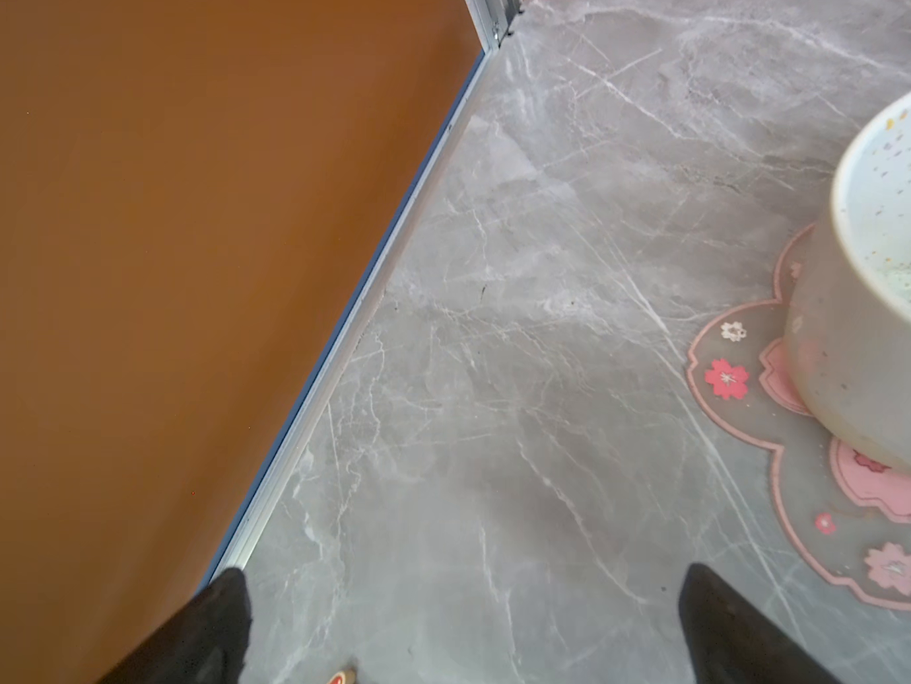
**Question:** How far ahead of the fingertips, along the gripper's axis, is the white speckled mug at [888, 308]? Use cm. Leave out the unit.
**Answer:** 3.5

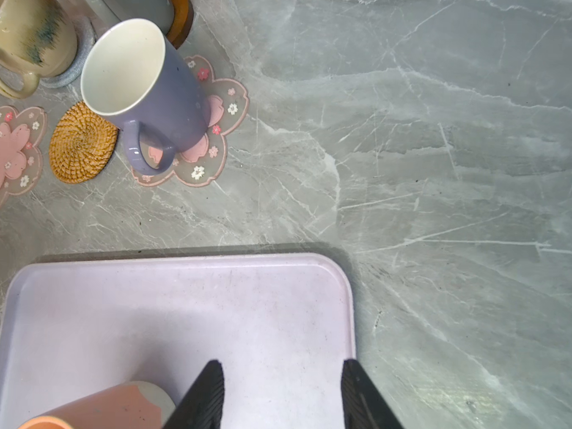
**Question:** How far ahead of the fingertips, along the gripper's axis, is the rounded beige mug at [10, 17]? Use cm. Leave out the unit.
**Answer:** 29.9

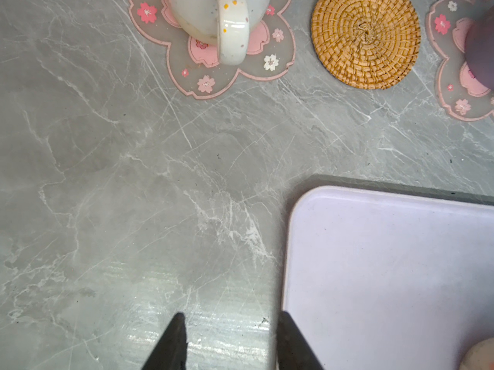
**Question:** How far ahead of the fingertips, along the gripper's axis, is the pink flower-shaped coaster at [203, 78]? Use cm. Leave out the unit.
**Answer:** 18.3

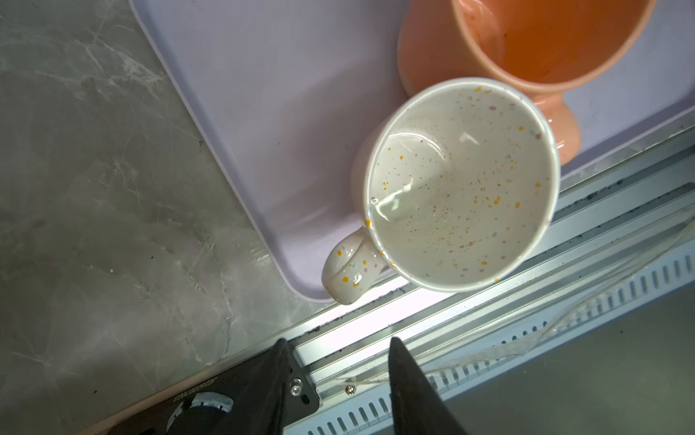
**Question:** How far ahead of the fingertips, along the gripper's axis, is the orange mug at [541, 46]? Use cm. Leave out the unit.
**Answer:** 11.0

